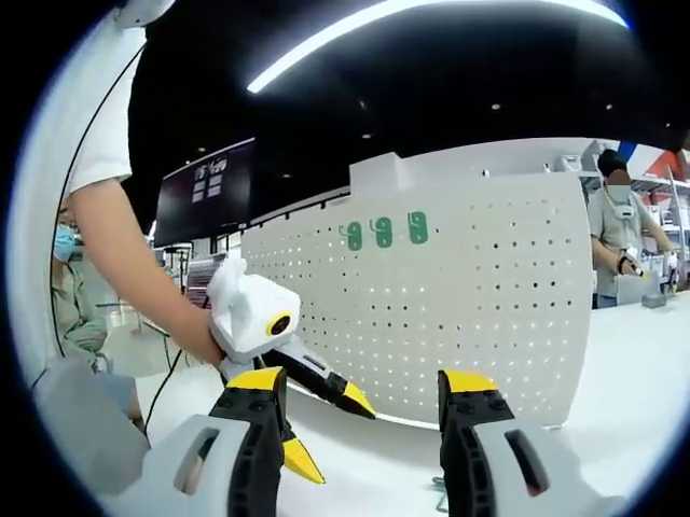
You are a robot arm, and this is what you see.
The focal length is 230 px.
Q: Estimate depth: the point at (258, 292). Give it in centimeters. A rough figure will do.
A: 17 cm, roughly.
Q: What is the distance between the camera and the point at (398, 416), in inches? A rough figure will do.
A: 13 in.
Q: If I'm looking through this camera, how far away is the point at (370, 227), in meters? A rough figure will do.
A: Looks like 0.34 m.
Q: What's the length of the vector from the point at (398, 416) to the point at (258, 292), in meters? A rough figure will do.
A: About 0.31 m apart.
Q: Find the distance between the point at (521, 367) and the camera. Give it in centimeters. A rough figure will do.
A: Roughly 22 cm from the viewpoint.
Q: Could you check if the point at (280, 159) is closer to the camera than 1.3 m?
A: No
